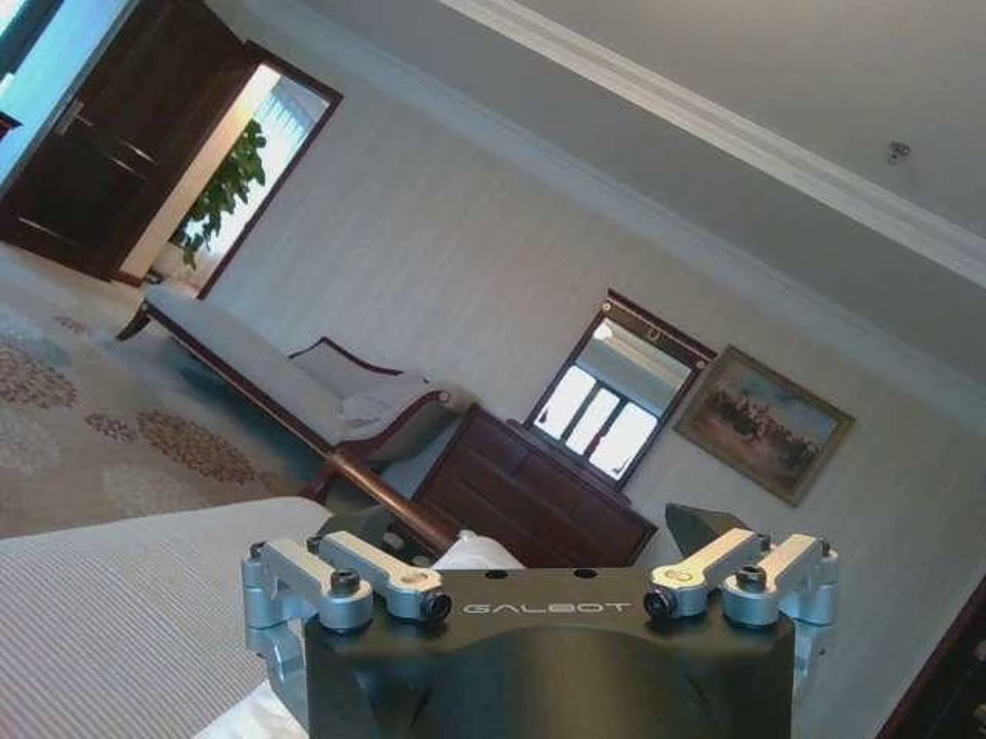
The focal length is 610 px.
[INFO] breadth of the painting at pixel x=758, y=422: 0.80 m
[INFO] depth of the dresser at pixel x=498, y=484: 3.22 m
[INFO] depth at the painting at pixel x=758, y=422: 3.50 m
